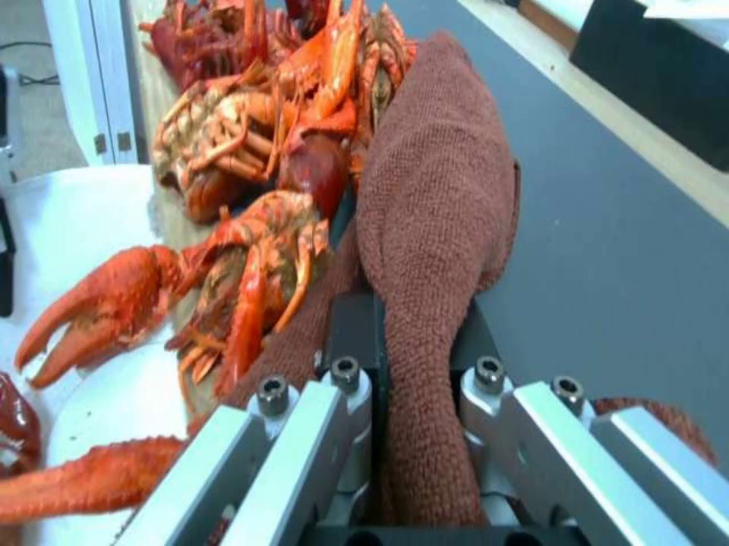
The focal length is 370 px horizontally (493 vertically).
**Give the depth of the spot at (463, 327) relative to the camera.
A. 5.4 centimetres B. 10.7 centimetres C. 21.2 centimetres D. 41.8 centimetres**
B. 10.7 centimetres

**The spot at (433, 72) vs the spot at (465, 246), which is nearer the lens?
A. the spot at (433, 72) B. the spot at (465, 246)**
B. the spot at (465, 246)

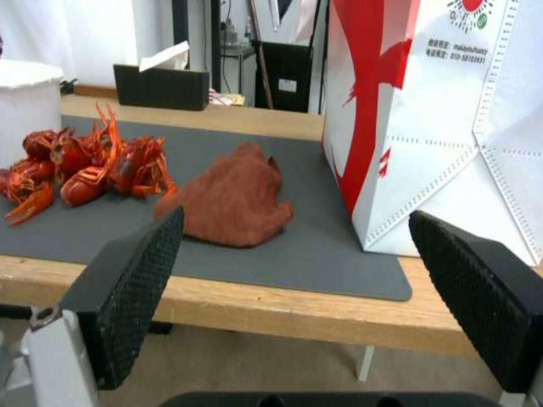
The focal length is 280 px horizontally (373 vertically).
**Give the depth of the spot at (387, 144) relative to the camera.
A. 42.3 centimetres B. 26.7 centimetres**
B. 26.7 centimetres

**The spot at (259, 323) vs the spot at (116, 203), which is nearer the lens?
A. the spot at (116, 203) B. the spot at (259, 323)**
B. the spot at (259, 323)

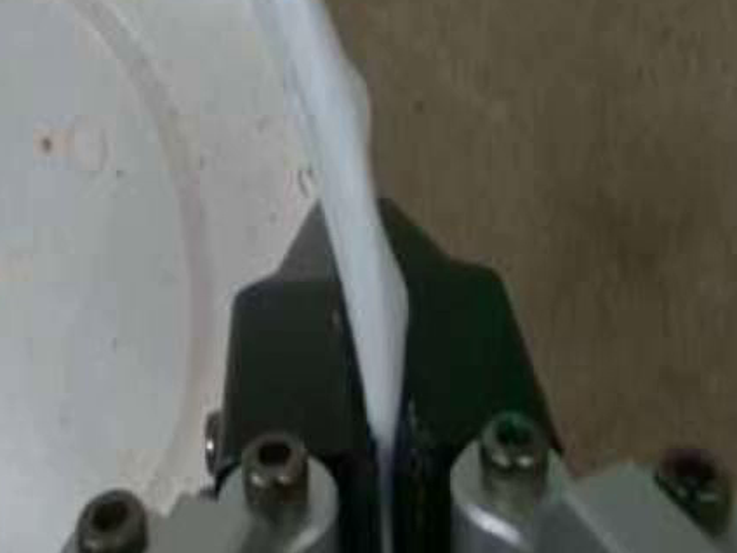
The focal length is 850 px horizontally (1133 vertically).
**Give the depth of the spot at (551, 80) relative to the camera.
A. 66.9 centimetres B. 110.2 centimetres**
A. 66.9 centimetres

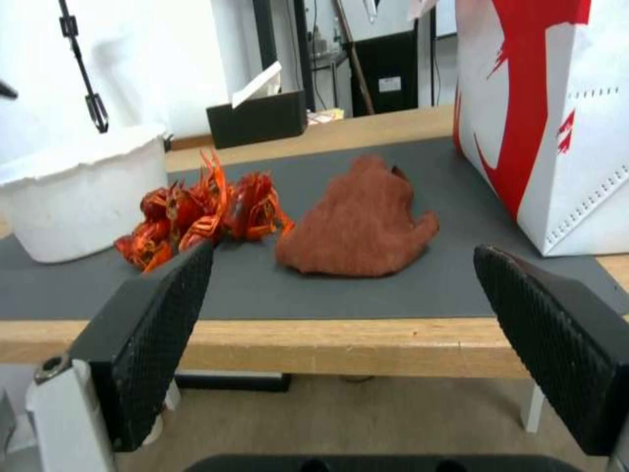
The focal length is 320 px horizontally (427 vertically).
**Give the depth of the spot at (266, 94) relative to the camera.
A. 76.3 centimetres B. 112.2 centimetres**
A. 76.3 centimetres

